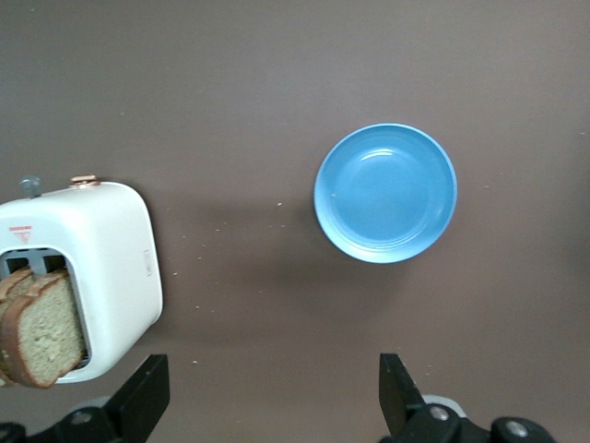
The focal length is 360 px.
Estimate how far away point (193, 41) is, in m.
0.483
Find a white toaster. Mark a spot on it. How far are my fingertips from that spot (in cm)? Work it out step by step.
Where the fingertips would meet: at (275, 360), depth ≈ 16.4 cm
White toaster: at (110, 269), depth ≈ 41.9 cm
Ahead = object depth − fingertip depth = 41.9 − 16.4 = 25.5 cm
Right of the fingertips ≈ -21.1 cm
Down from the fingertips ≈ -1.1 cm
Straight-line distance = √(ahead² + right² + down²) = √(25.5² + (-21.1)² + (-1.1)²) = 33.1 cm
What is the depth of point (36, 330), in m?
0.356
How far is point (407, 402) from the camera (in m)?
0.113
